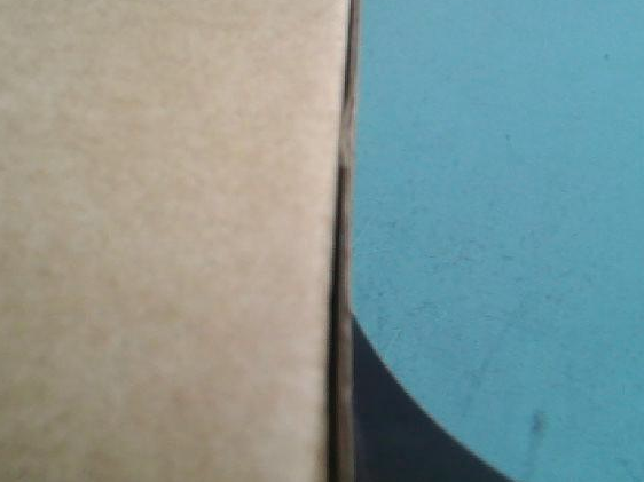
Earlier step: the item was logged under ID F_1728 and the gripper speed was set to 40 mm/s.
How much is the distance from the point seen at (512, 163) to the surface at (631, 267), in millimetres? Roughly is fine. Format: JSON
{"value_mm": 78}

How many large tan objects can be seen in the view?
There is one large tan object.

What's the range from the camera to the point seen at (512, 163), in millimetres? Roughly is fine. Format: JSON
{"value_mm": 307}

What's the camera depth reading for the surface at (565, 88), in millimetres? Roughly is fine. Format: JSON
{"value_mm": 328}

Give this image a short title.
Brown cardboard edge over blue surface

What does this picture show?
A close-up of a tan, cardboard-like object on the left, against a blue-green surface with a dark shadow or shape near the bottom.

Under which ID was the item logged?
F_1728

